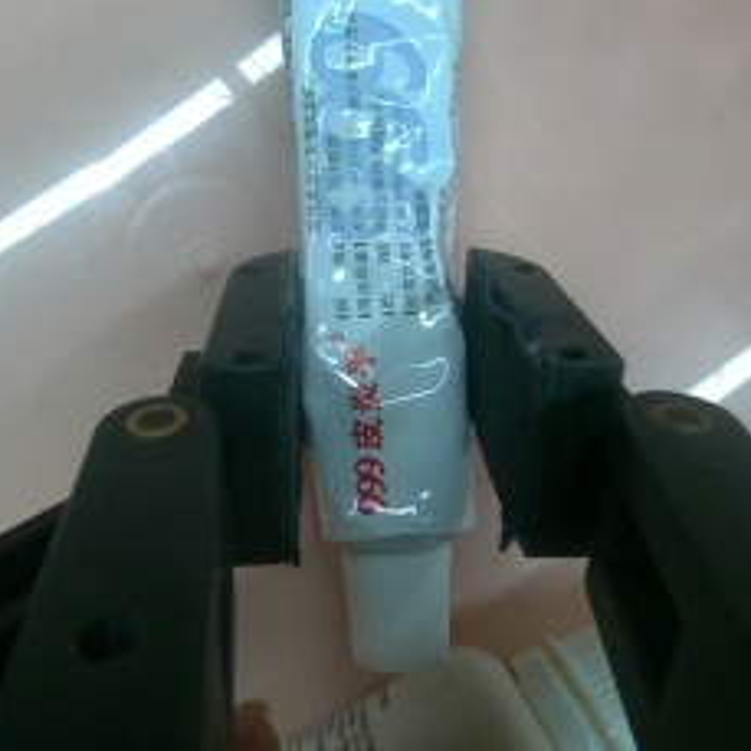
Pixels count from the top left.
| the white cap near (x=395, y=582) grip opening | 14 mm |
